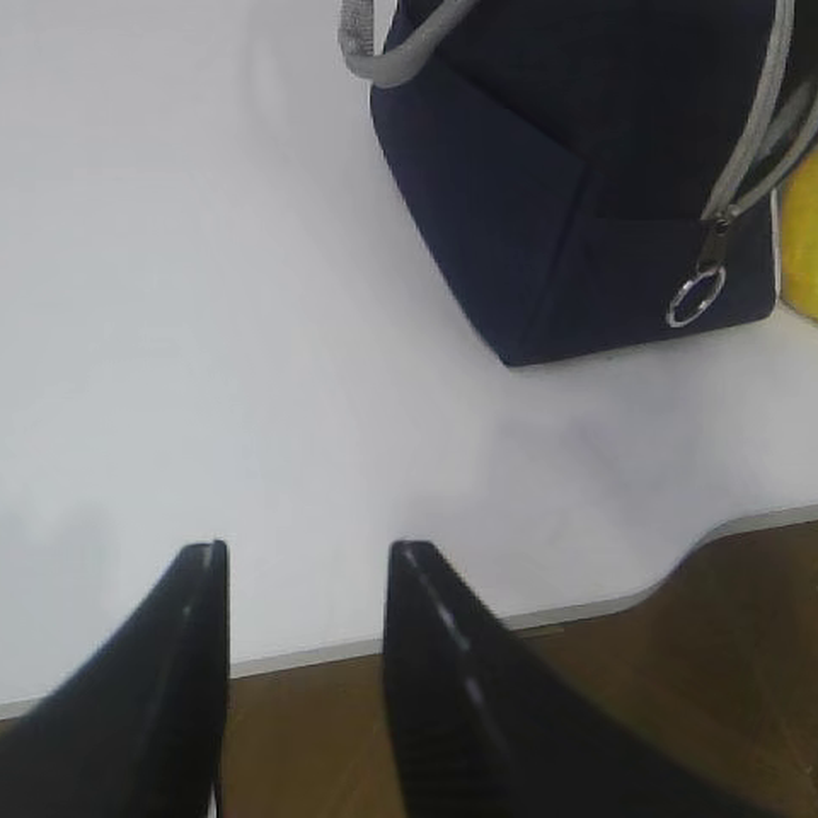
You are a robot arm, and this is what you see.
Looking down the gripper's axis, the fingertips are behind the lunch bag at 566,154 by 23.1cm.
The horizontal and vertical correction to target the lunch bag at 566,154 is 10.1cm to the right and 3.8cm up.
